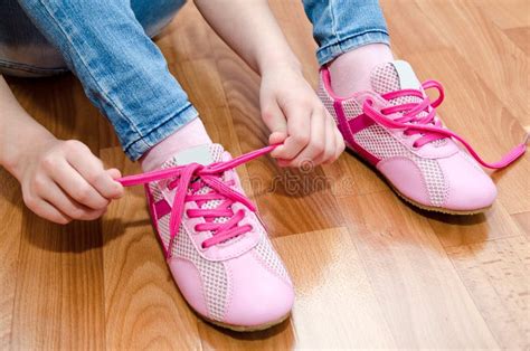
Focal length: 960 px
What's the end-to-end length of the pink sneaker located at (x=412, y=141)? 20.4 cm
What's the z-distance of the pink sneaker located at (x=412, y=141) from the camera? 89.8 cm
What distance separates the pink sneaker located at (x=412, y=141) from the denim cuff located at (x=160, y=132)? 23.7 cm
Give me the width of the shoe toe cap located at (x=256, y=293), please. 6.2 cm
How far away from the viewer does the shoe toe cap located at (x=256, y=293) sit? 79.0 cm
